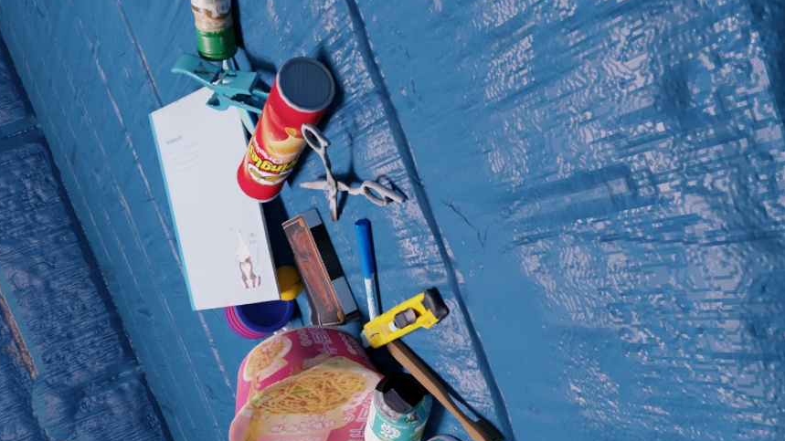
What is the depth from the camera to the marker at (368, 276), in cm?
79.0
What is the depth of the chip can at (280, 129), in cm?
79.1
